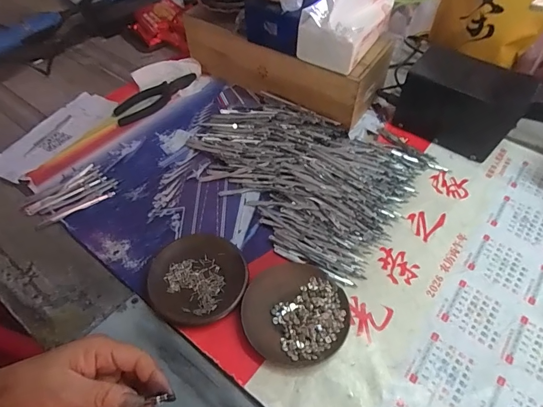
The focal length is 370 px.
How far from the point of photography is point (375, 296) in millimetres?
434

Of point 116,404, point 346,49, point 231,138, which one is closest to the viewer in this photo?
point 116,404

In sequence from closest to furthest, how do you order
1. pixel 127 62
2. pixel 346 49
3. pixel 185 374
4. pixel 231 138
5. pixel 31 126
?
pixel 185 374, pixel 346 49, pixel 231 138, pixel 31 126, pixel 127 62

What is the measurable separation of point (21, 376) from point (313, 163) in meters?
0.39

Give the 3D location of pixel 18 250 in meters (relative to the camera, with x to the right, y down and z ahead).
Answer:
(-0.321, 0.060, 0.471)

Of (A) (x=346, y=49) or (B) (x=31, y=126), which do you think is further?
(B) (x=31, y=126)

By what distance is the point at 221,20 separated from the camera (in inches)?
24.58

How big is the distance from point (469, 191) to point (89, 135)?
59.3cm

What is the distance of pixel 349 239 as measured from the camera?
0.46 metres

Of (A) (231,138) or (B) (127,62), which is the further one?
(B) (127,62)

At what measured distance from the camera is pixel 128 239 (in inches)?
19.06

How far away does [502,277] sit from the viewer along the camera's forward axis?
0.45m

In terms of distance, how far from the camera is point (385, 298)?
43.3 cm

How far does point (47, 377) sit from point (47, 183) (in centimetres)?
32.8

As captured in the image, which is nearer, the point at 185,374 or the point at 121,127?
the point at 185,374

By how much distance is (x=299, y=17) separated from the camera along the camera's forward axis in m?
0.52

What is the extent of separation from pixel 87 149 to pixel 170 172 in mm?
148

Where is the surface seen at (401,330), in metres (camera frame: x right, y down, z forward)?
(0.145, 0.141, 0.412)

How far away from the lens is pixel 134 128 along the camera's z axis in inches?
24.27

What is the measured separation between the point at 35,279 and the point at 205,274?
0.21 metres

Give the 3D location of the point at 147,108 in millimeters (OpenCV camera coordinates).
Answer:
(-215, -165, 643)

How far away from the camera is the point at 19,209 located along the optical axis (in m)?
0.50

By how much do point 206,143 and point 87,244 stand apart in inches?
8.93
